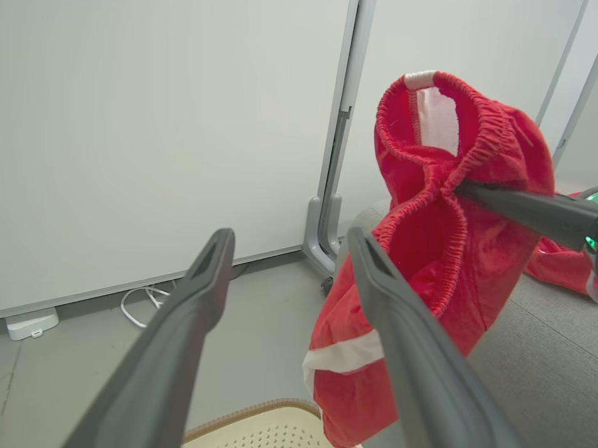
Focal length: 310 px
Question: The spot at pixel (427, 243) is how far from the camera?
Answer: Its depth is about 0.177 m.

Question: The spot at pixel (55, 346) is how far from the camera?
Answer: Its depth is about 0.636 m.

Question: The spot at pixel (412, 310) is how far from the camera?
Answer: Its depth is about 0.068 m.

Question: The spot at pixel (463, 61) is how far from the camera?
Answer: Its depth is about 0.920 m.

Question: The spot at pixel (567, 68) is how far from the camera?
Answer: Its depth is about 1.148 m.

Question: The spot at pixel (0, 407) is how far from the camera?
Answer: Its depth is about 0.514 m.

